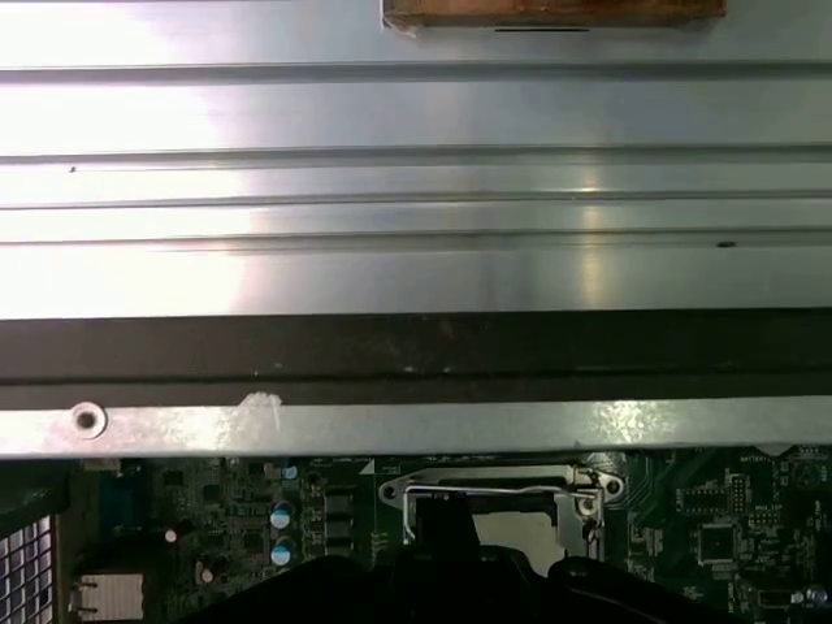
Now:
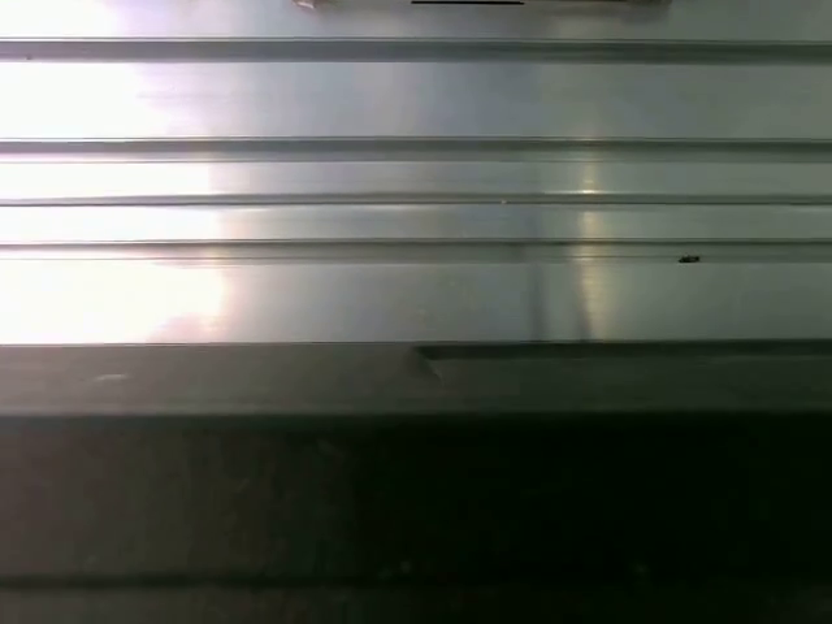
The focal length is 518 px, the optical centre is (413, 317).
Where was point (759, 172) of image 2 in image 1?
[781, 172]
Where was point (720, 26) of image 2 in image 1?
[749, 48]
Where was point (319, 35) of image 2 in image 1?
[410, 59]
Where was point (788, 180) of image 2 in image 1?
[805, 178]
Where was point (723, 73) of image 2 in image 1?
[751, 88]
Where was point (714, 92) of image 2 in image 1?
[743, 105]
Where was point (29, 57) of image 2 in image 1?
[165, 81]
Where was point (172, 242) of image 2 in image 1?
[285, 236]
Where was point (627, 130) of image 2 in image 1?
[670, 138]
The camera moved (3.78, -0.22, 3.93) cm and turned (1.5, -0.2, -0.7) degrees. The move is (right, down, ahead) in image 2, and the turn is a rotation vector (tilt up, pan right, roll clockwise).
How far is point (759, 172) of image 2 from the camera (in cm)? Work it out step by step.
Match in image 1: (781, 172)
Lens distortion: small
Corrected for the turn = (781, 172) rotated by (-1.5, 0.2, 0.7) degrees = (783, 191)
Parallax in x = 783 − 759 = 24 px
Pixels from centre = 783 − 413 = 370 px
Depth = (focal length × move right − pixels from centre × move ahead) ÷ parallax = (518 × 3.78 − 370 × 3.93) ÷ 24 = (1958.04 − 1454.1) ÷ 24 = 503.94 ÷ 24 = 21.0 cm
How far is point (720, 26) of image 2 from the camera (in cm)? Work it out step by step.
Match in image 1: (749, 48)
Lens distortion: small
Corrected for the turn = (749, 48) rotated by (-1.5, 0.2, 0.7) degrees = (750, 68)
Parallax in y = 68 − 26 = 42 px
Pixels from centre = 68 − 317 = -249 px
Depth = (focal length × move down − pixels from centre × move ahead) ÷ parallax = (518 × (-0.22) − (-249) × 3.93) ÷ 42 = (-113.96 − (-978.57)) ÷ 42 = 864.61 ÷ 42 = 20.6 cm
